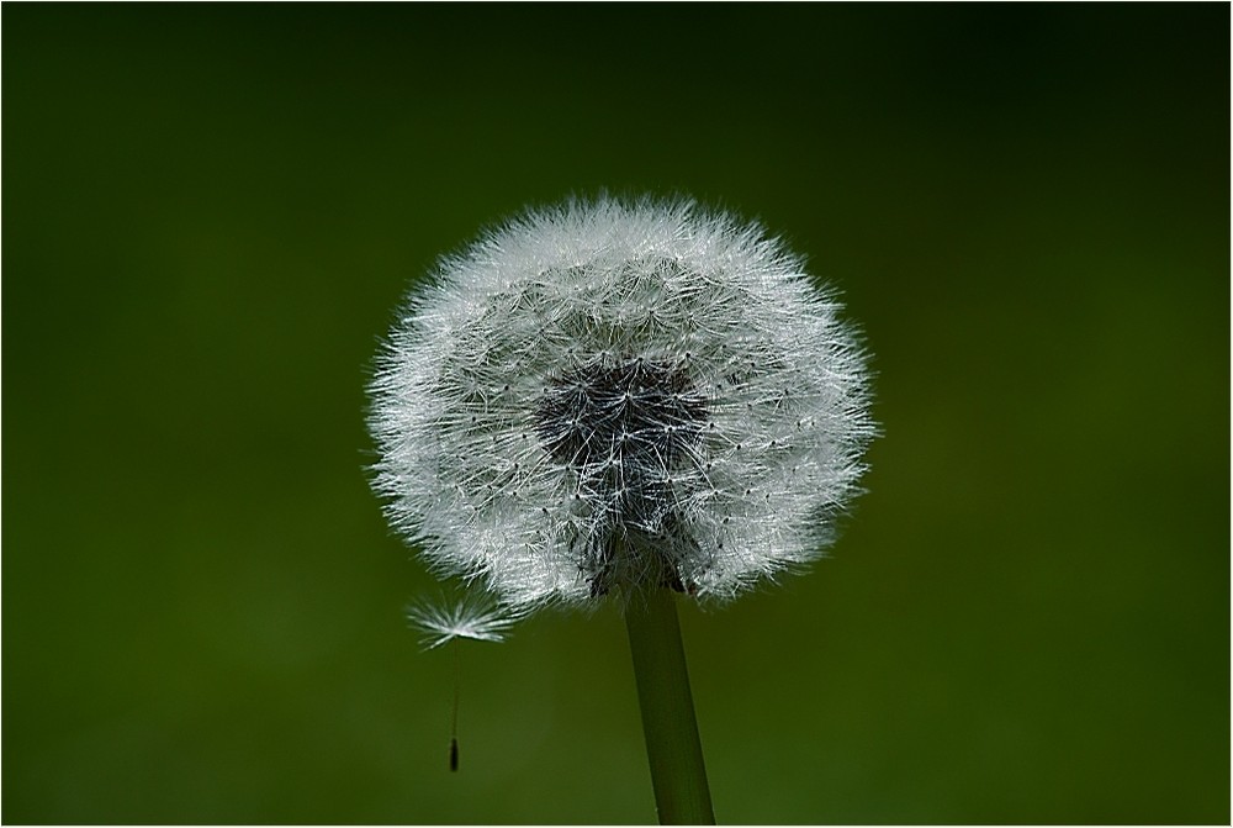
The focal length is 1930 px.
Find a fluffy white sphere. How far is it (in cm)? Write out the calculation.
Position in the image: (618, 407)
Edges: (370, 422), (866, 393)
Apparent size = √((866 − 370)² + (422 − 393)²) = 497 px
Physical size ≈ 4.1 cm
Distance = focal length × physical size ÷ apparent size = 1930 × 4.1 ÷ 497 = 15.9 cm
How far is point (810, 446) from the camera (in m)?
0.161
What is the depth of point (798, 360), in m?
0.160
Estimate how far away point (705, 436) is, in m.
0.157
